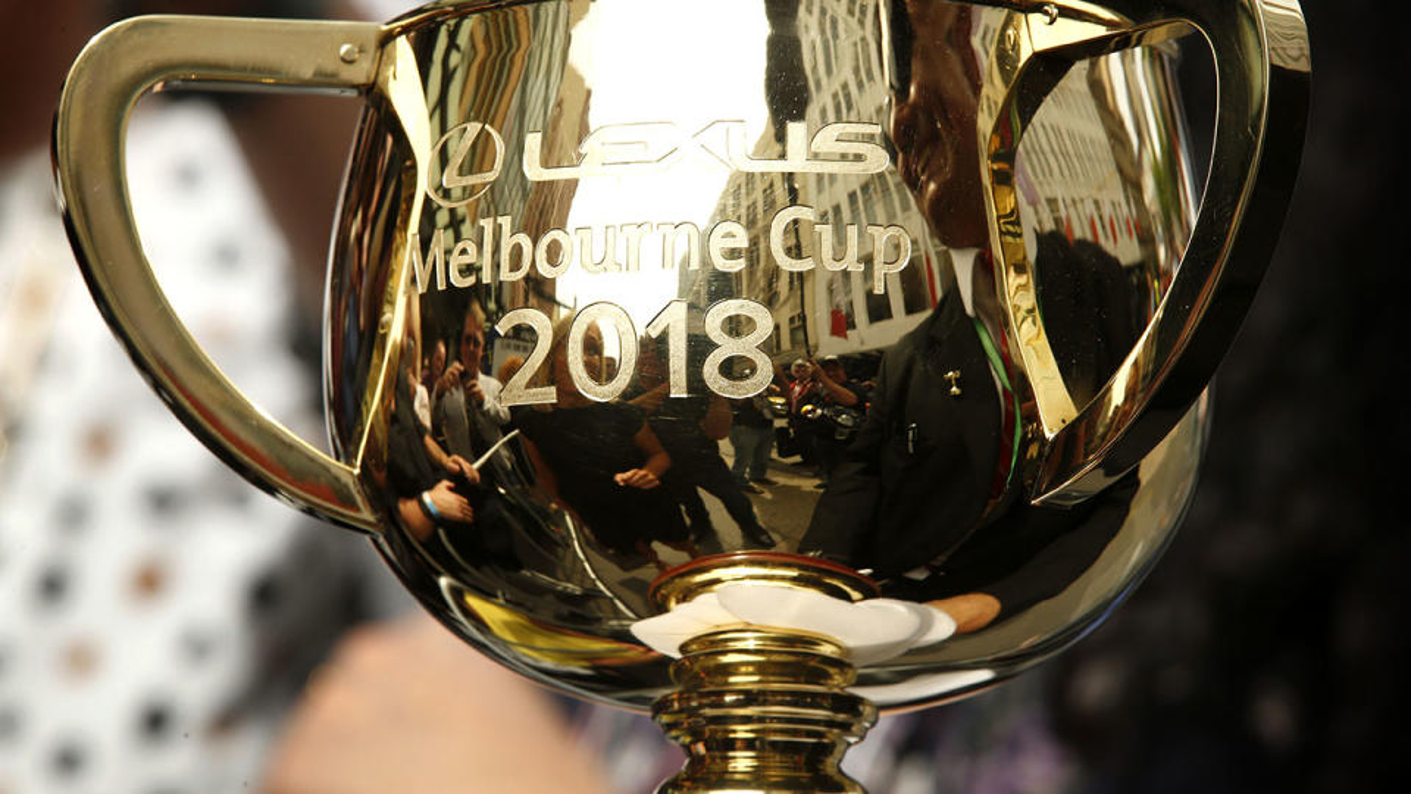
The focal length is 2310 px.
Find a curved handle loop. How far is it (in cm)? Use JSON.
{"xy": [121, 246], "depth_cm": 55.7}
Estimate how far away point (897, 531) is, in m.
0.523
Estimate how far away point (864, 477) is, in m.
0.517
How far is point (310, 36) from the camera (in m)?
0.571
